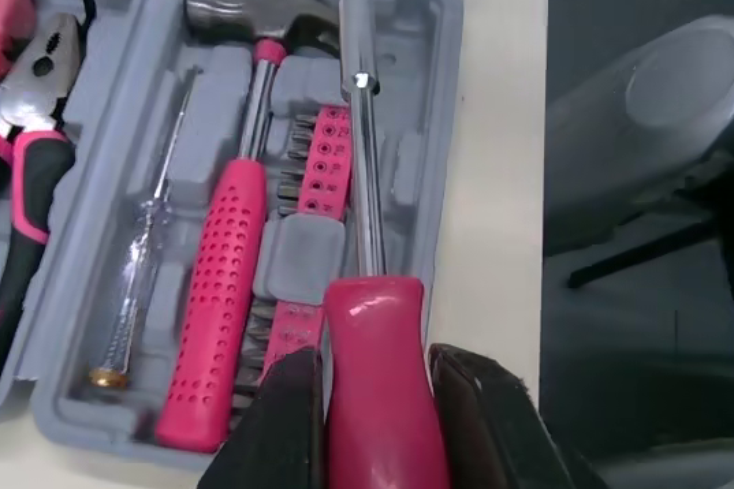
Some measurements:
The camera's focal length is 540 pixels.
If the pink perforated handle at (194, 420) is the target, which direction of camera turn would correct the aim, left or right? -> left
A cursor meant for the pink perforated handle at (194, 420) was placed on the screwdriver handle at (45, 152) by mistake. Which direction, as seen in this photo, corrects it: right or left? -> right
